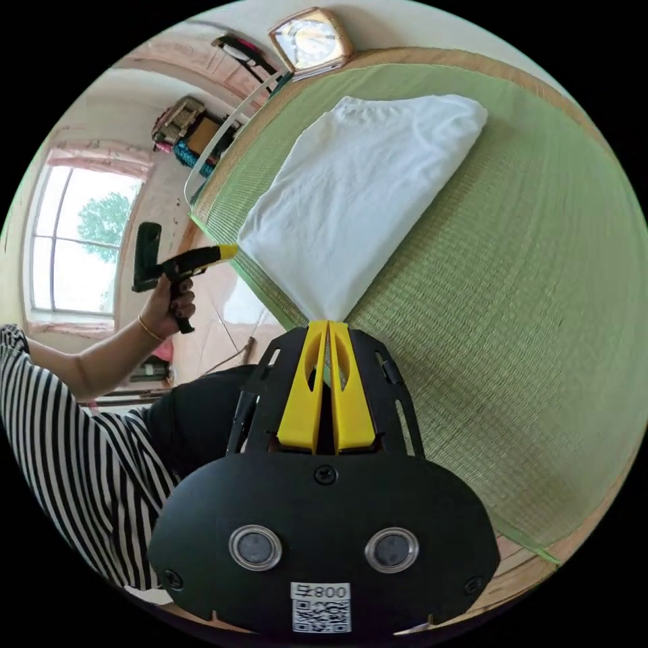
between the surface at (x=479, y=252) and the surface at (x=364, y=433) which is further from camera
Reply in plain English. The more distant is the surface at (x=479, y=252).
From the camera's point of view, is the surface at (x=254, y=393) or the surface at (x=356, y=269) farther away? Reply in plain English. Looks like the surface at (x=356, y=269).
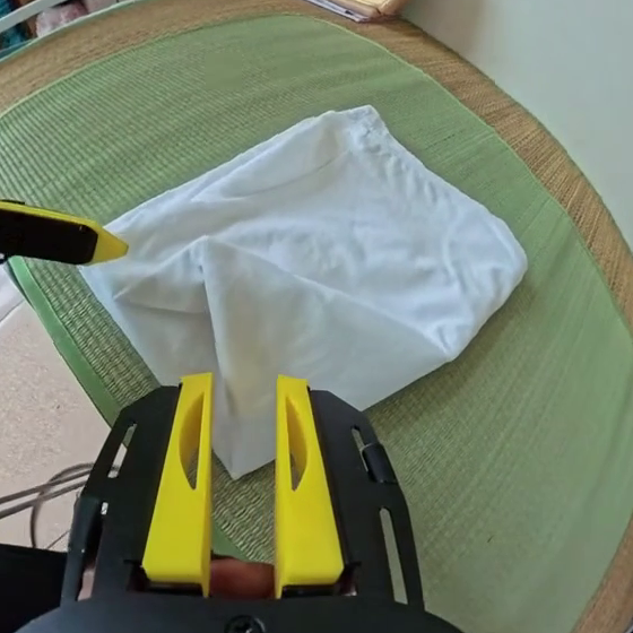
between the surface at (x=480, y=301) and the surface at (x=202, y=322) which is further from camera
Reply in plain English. The more distant is the surface at (x=480, y=301).
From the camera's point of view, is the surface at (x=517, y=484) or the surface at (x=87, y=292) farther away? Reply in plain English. Looks like the surface at (x=517, y=484).
